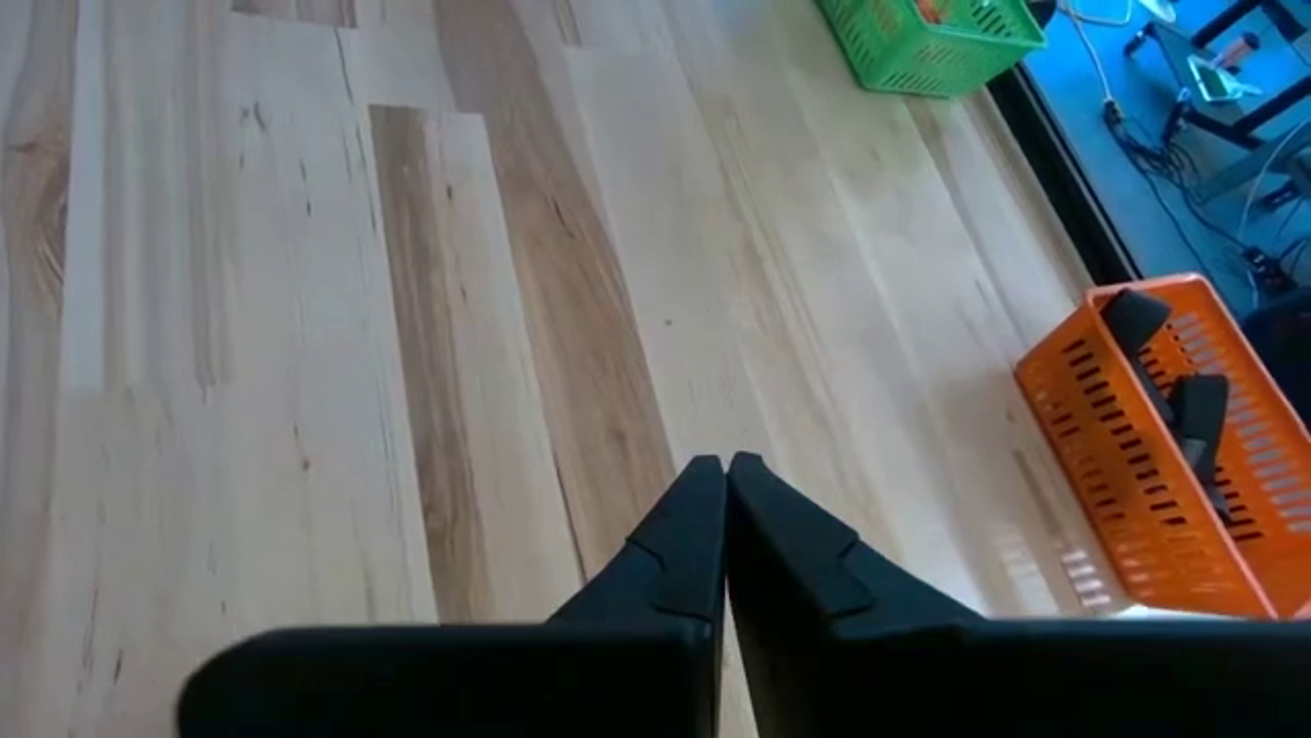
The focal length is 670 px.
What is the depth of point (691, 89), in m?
0.336
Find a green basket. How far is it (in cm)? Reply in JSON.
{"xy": [922, 58], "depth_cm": 38.1}
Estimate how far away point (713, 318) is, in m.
0.279
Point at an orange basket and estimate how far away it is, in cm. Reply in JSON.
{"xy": [1199, 564], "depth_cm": 27.4}
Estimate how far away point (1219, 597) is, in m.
0.269
